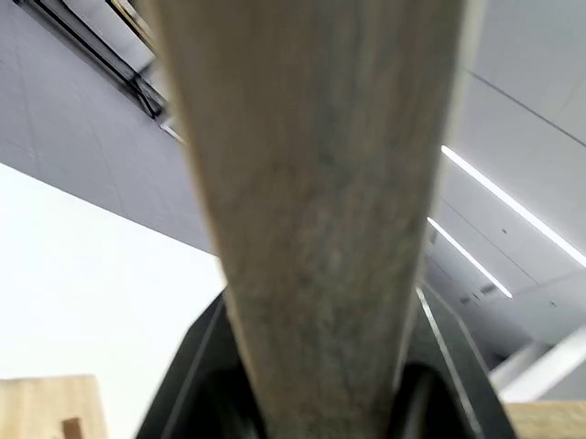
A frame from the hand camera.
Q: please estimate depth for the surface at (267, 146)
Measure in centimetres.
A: 4.2 cm
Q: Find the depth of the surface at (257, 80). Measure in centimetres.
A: 3.9 cm
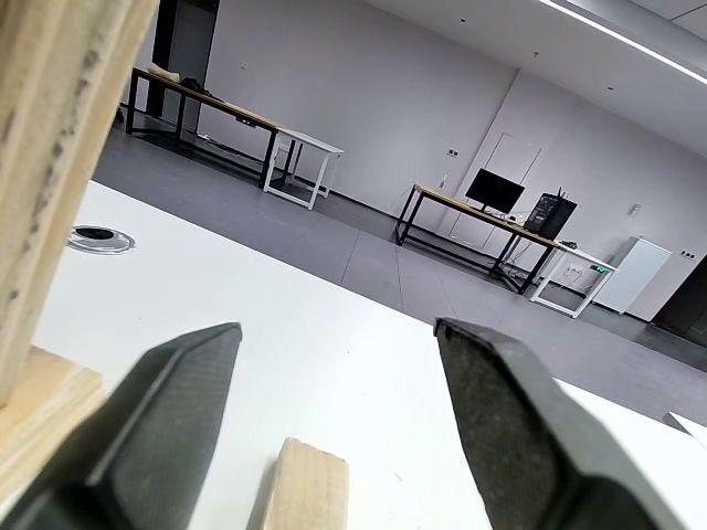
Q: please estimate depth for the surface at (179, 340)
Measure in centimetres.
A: 7.6 cm
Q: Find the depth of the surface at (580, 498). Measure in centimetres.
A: 5.2 cm
